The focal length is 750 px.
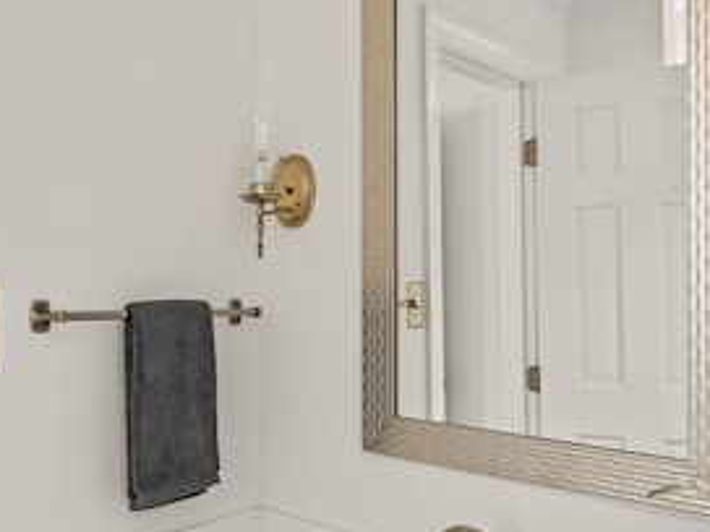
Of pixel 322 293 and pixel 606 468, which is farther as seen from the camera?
pixel 322 293

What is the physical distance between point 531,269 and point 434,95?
37 centimetres

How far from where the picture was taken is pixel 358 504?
1.50 meters

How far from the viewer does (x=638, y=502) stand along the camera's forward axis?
46.2 inches

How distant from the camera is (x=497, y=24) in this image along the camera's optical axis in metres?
1.38

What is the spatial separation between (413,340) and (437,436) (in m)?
0.18

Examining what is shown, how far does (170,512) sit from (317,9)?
1.08 m

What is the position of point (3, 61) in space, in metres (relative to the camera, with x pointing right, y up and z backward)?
(-0.59, 0.35, -1.20)

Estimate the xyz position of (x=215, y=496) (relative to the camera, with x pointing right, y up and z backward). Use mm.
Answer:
(-301, -491, -1562)

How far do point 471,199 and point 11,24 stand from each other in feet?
2.78

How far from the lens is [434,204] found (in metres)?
1.42

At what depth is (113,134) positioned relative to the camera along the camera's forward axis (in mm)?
1371

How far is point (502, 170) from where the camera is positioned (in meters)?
1.35

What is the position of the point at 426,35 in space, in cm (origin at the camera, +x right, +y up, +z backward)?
(12, 43, -145)

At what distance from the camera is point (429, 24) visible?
145cm

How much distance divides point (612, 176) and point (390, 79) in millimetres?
460

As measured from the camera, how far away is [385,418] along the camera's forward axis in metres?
1.46

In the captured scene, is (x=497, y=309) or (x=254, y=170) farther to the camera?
(x=254, y=170)

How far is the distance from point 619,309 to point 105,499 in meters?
0.94

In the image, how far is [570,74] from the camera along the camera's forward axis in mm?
1275
